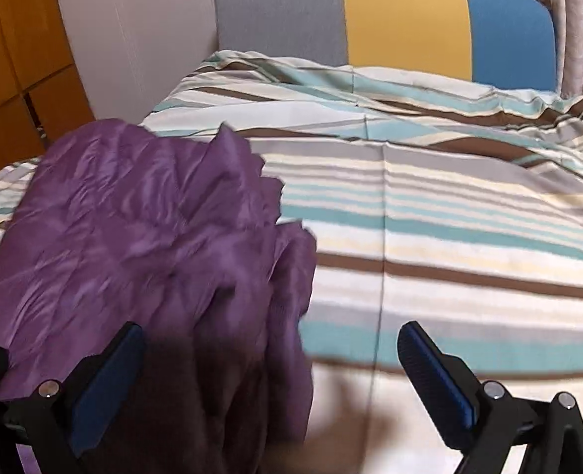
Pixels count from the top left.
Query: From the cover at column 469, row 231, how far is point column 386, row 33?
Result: approx. 28.1 in
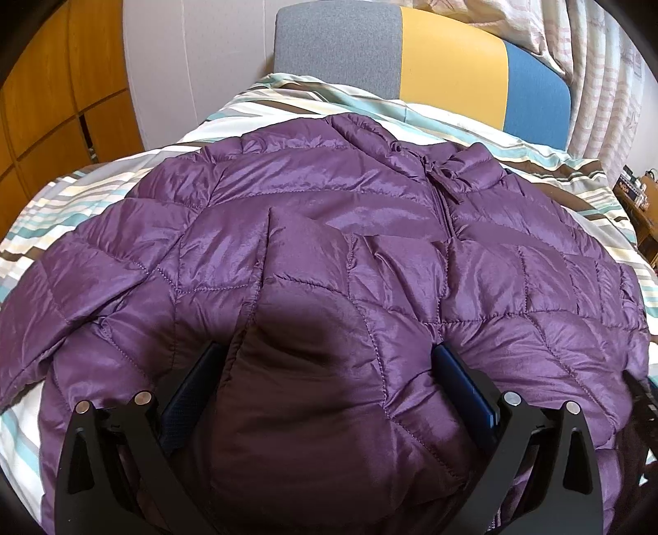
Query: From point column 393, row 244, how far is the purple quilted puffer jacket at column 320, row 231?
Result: approx. 1.5 in
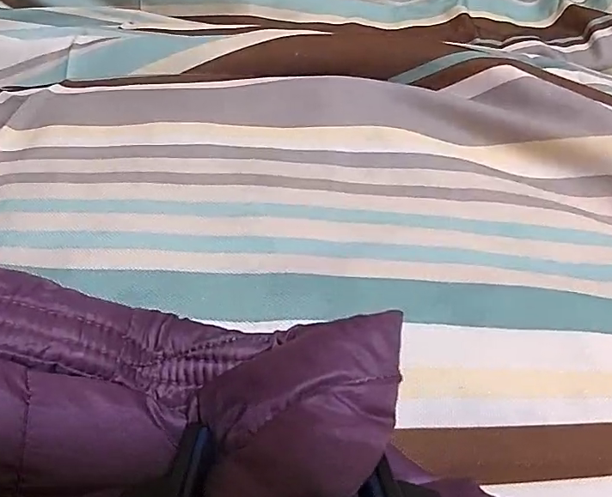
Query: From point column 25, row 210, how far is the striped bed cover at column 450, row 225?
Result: approx. 6.1 in
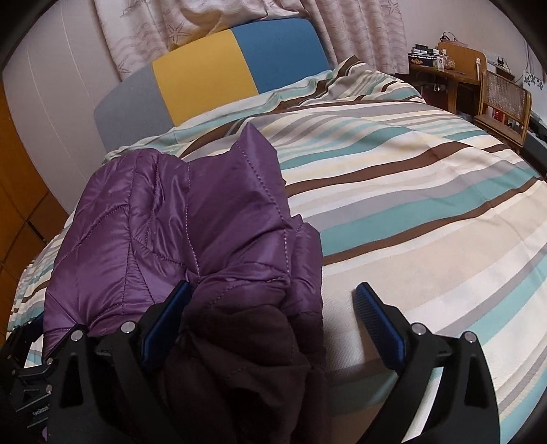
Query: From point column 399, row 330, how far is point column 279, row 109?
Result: approx. 31.7 in
